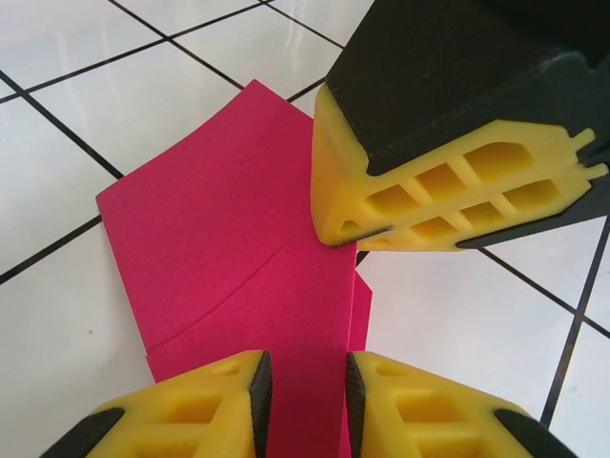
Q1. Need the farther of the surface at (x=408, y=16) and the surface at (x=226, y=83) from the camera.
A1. The surface at (x=226, y=83).

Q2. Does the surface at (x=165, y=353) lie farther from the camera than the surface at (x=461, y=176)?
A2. Yes.

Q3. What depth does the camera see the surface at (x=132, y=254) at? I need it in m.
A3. 0.161m.

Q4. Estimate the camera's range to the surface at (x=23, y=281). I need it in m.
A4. 0.149m.

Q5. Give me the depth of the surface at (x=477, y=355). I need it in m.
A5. 0.163m.

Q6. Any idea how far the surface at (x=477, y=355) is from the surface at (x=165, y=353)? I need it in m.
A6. 0.130m.

